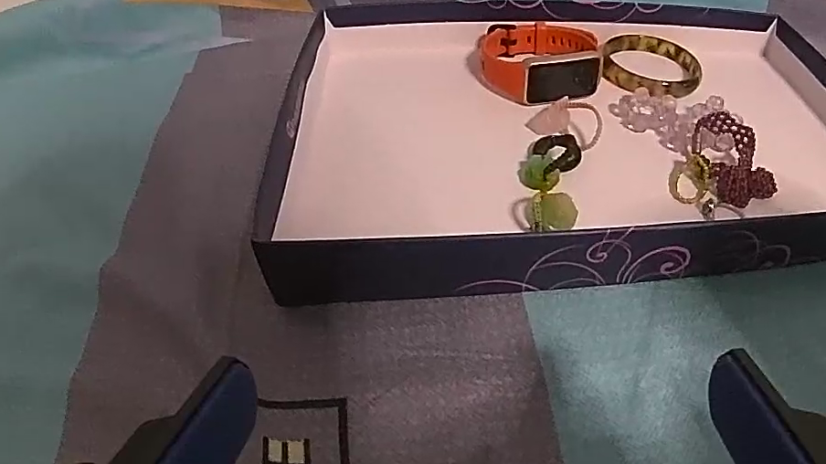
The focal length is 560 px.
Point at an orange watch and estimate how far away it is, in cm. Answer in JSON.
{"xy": [534, 60], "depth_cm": 26.9}
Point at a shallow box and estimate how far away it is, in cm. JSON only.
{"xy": [387, 192], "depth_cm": 23.3}
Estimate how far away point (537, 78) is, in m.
0.273
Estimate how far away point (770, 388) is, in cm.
9.0
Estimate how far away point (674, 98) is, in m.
0.296
